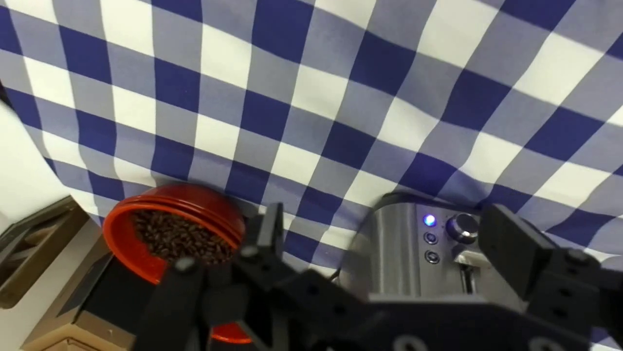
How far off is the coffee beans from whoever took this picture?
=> Its depth is about 41.9 cm.
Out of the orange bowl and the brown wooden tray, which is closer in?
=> It looks like the orange bowl is nearer.
